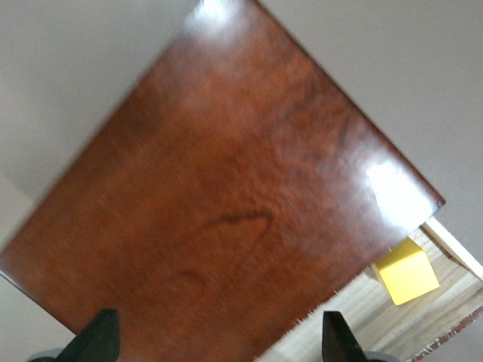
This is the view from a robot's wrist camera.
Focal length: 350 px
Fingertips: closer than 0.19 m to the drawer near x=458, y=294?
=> nope
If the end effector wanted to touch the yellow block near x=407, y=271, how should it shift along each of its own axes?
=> right by 0.179 m, down by 0.030 m, forward by 0.188 m
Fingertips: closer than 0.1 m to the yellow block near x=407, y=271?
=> nope
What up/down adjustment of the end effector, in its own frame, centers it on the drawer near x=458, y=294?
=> down by 0.059 m
